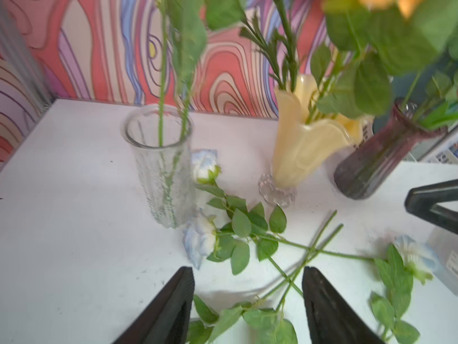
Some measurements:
the purple vase at (369, 166) left/right of gripper ... Right
jaw tip to the yellow vase at (303, 149) distance ... 22.6 cm
